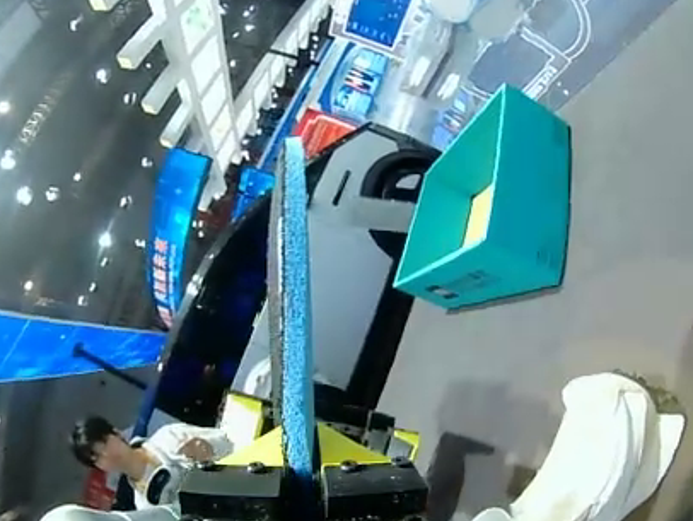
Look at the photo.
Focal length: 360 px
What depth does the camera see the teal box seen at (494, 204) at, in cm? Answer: 43
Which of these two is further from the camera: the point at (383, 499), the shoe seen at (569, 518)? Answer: shoe seen at (569, 518)
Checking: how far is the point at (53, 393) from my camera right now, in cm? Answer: 467
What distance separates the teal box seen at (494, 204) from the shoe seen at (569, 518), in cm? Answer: 36
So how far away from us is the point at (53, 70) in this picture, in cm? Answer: 356
